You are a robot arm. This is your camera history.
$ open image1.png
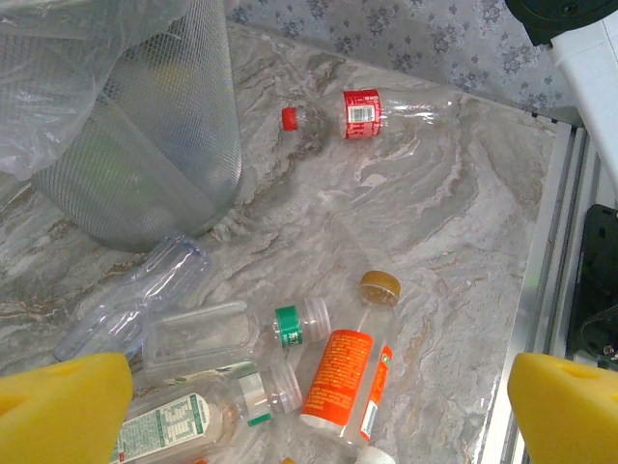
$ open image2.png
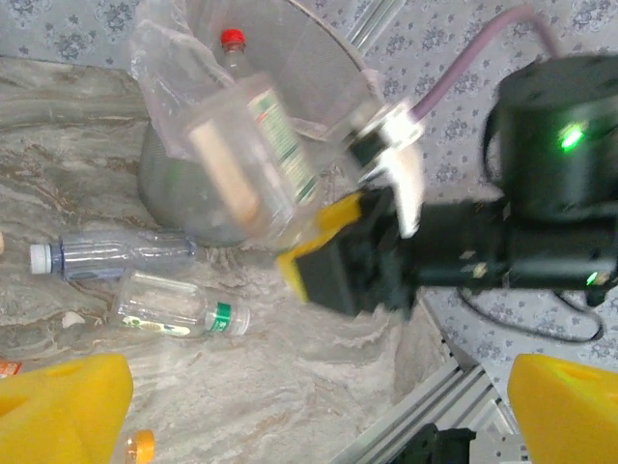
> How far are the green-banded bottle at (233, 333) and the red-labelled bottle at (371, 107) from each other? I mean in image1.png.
32.3 centimeters.
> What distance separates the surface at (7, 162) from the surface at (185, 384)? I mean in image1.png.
20.6 centimeters.
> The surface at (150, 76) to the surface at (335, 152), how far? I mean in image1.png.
29.0 centimeters.
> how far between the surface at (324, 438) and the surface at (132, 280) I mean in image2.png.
33.1 centimeters.
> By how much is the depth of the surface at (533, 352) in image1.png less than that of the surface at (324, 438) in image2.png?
14.2 centimeters.
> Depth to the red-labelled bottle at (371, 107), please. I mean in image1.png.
48.1 centimeters.
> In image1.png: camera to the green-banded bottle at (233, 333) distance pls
32.9 centimeters.
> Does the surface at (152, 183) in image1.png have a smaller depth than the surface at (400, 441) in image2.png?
Yes.
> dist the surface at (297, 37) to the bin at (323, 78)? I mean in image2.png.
6.5 centimeters.
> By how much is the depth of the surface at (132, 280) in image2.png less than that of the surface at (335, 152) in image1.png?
7.9 centimeters.
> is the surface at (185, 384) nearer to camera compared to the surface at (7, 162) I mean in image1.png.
No.
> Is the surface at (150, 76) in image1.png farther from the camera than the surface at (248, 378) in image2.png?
No.
